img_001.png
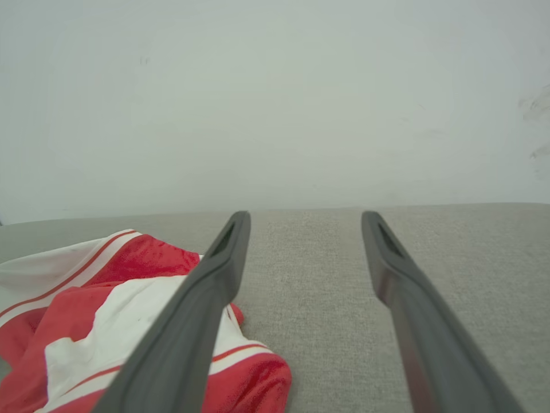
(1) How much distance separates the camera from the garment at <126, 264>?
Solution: 297 mm
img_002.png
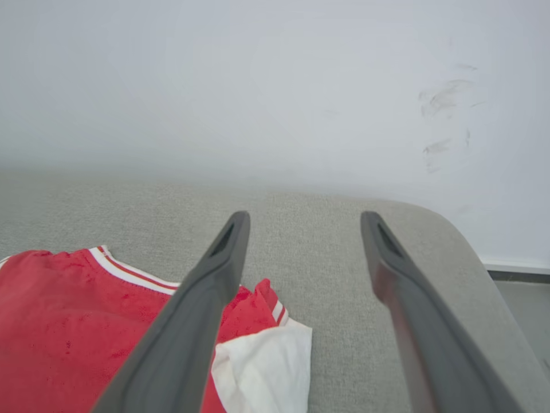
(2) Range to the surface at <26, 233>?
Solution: 324 mm
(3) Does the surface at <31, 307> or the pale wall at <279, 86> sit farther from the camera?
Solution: the pale wall at <279, 86>
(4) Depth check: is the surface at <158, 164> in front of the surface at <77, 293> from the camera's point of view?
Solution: no
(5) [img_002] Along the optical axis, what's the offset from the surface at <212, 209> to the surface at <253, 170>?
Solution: 218 mm
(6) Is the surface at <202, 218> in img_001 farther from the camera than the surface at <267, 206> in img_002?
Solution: yes
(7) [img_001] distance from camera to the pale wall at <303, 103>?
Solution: 530 mm
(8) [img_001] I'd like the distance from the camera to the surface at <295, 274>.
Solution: 287 mm
